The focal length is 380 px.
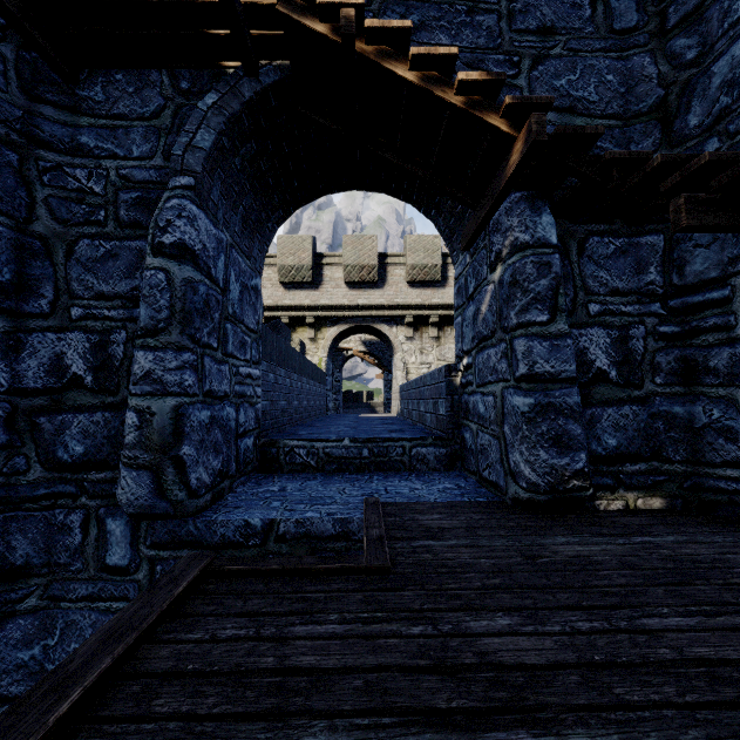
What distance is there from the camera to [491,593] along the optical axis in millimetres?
1862

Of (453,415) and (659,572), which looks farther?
(453,415)

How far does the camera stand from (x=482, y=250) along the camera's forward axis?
414cm

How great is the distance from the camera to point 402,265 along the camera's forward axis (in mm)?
15186

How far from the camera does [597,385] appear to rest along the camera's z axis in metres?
3.36

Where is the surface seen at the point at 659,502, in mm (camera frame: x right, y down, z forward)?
(2526, 1155, 3269)

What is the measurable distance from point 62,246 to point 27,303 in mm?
582

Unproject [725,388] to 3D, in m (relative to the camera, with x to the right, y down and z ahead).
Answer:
(2.86, 0.15, 3.02)

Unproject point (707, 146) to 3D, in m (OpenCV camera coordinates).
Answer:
(2.85, -1.89, 3.17)

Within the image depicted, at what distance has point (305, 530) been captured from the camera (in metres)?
3.22

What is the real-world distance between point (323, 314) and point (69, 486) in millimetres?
12270

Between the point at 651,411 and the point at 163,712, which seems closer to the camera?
the point at 163,712

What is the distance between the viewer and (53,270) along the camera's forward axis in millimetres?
3341

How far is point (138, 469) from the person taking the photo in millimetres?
2975

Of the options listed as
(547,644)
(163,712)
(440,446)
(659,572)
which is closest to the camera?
(163,712)

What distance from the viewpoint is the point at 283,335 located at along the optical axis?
996 centimetres

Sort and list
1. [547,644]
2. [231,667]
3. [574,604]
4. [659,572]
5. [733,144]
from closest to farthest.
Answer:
1. [231,667]
2. [547,644]
3. [574,604]
4. [659,572]
5. [733,144]

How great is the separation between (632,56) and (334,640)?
5.30 metres

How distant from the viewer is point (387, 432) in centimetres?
636

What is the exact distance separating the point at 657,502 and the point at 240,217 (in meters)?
5.11

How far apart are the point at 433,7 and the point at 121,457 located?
5.02m

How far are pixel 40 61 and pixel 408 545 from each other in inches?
206

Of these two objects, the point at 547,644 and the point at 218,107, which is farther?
the point at 218,107
